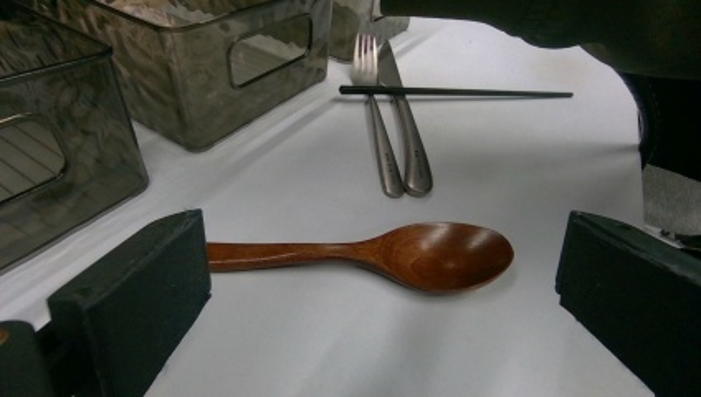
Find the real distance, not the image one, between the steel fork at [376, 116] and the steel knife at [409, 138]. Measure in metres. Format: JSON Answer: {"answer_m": 0.034}
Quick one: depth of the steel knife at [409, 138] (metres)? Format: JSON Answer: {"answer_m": 0.260}
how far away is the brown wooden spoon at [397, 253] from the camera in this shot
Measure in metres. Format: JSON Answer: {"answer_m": 0.180}
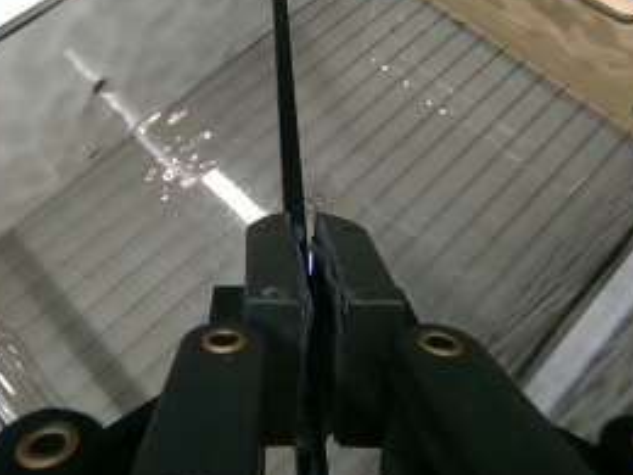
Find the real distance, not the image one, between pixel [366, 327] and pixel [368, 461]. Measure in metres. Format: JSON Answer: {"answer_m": 0.114}
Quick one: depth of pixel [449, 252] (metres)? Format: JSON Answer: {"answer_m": 0.202}
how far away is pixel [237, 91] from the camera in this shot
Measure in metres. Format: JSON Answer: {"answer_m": 0.220}
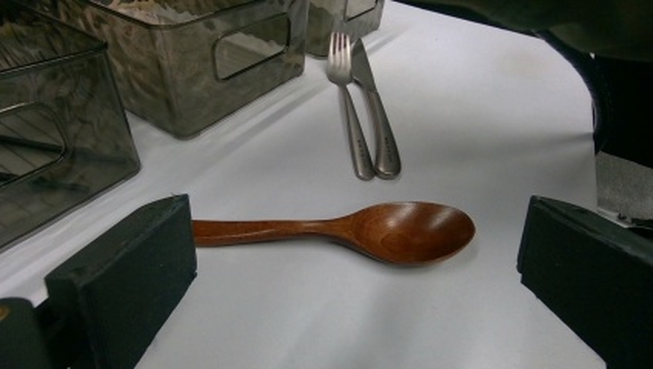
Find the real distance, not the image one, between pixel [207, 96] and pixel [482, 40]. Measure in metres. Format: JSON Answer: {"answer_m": 0.397}
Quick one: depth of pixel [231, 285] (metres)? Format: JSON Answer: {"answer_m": 0.160}
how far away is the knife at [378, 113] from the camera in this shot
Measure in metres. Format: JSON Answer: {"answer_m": 0.277}
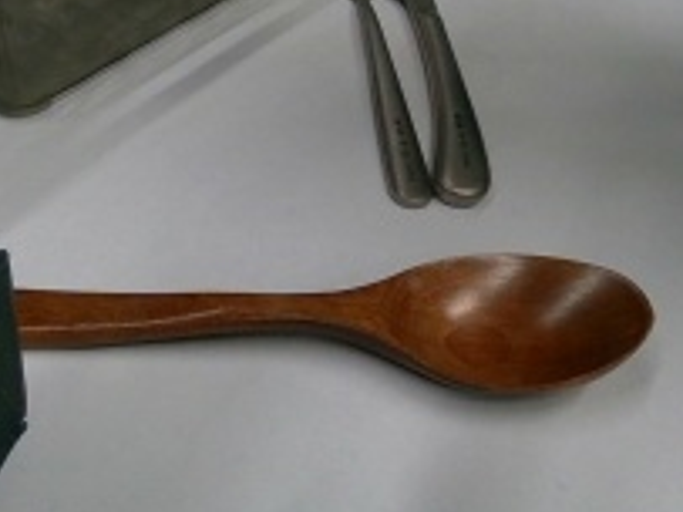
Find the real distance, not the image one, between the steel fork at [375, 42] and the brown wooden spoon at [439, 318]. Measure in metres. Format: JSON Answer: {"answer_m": 0.137}
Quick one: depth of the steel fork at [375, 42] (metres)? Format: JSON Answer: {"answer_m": 0.280}
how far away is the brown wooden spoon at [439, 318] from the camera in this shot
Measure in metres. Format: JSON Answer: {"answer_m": 0.185}
